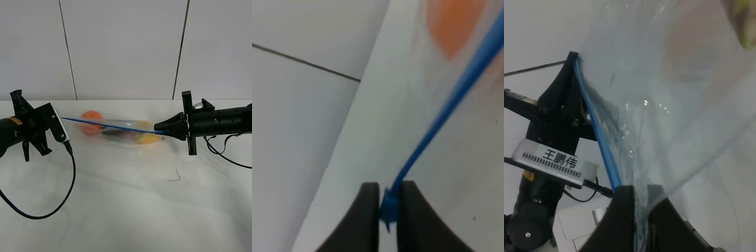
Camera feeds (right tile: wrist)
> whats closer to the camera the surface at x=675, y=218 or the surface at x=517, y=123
surface at x=675, y=218
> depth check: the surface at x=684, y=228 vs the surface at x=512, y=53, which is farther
surface at x=512, y=53
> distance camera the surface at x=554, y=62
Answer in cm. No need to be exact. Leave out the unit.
68
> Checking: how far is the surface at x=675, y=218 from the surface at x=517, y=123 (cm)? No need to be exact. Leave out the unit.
67
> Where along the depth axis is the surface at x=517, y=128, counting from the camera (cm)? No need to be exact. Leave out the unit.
72
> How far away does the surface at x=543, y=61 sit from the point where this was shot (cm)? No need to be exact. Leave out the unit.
67
